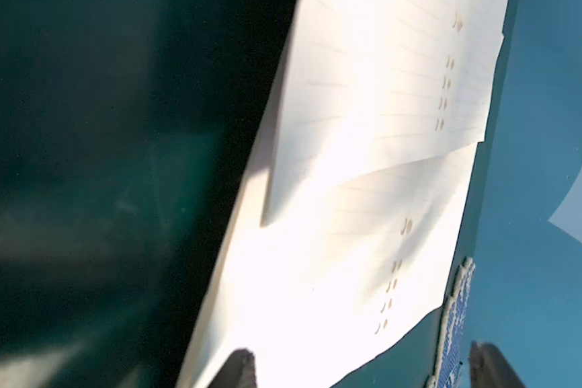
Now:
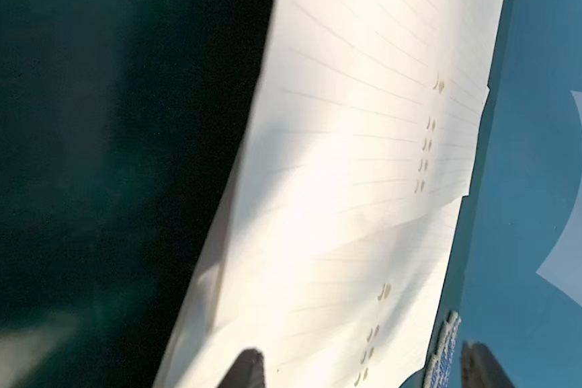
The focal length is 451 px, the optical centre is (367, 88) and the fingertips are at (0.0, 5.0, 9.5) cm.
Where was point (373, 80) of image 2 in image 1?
[397, 13]
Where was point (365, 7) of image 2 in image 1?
out of view
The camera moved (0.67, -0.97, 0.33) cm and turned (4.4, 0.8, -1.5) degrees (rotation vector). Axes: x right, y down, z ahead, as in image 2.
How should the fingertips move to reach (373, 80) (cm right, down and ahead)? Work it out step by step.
In image 1: (397, 13)
Lens distortion: small, but non-square pixels can throw off triangulation
Depth ≈ 14.7 cm
Right of the camera = (x - centre x) · depth / focal length = (373 - 367) · 14.7 / 451 = 0.2 cm
Down from the camera = (y - centre y) · depth / focal length = (80 - 88) · 14.7 / 451 = -0.3 cm
Offset = (right, down, depth) - fingertips = (0.2, -0.3, 14.7) - (0.0, 5.0, 9.5) = (0.2, -5.3, 5.2) cm
Would closing now pinch that exact spot? no
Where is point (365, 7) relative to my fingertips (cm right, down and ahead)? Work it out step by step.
In image 1: out of view, so can't triangulate
Depth ≈ 12.8 cm
Right of the camera = (x - centre x) · depth / focal length = (365 - 367) · 12.8 / 451 = -0.1 cm
Down from the camera = (y - centre y) · depth / focal length = (7 - 88) · 12.8 / 451 = -2.3 cm
Offset = (right, down, depth) - fingertips = (-0.1, -2.3, 12.8) - (0.0, 5.0, 9.5) = (-0.1, -7.3, 3.3) cm
Would closing now pinch that exact spot? no
